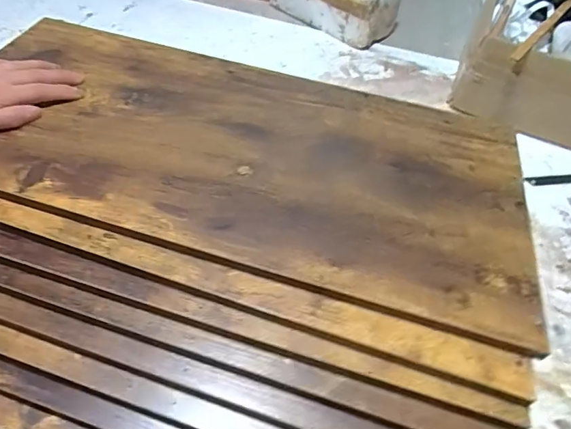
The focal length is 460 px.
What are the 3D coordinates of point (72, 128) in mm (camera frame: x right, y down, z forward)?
(-214, -86, 448)

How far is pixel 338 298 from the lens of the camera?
365mm

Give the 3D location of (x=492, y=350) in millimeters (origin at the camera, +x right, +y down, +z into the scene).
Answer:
(152, 99, 361)

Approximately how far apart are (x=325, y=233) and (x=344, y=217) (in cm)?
2.8

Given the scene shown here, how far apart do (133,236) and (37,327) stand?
10.2cm

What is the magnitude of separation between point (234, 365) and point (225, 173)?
168 millimetres

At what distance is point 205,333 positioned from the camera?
0.361m

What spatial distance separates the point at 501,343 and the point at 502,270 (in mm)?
64

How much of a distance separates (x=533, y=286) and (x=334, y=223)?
165 mm

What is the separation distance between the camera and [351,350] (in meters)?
0.355

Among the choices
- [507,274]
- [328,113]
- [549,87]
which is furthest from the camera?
[549,87]

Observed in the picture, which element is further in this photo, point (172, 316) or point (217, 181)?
point (217, 181)

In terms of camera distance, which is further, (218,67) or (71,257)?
(218,67)

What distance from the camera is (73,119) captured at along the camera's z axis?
0.453 metres

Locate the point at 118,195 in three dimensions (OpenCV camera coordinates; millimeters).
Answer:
(-146, -17, 395)

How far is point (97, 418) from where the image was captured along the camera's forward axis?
350 mm

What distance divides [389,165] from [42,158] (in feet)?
1.090

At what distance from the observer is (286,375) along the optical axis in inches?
13.93

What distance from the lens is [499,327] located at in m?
0.363

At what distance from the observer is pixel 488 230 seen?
423mm

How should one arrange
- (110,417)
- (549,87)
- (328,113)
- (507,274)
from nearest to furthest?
1. (110,417)
2. (507,274)
3. (328,113)
4. (549,87)

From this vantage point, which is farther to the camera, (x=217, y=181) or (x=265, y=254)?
(x=217, y=181)

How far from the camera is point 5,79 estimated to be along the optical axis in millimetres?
438
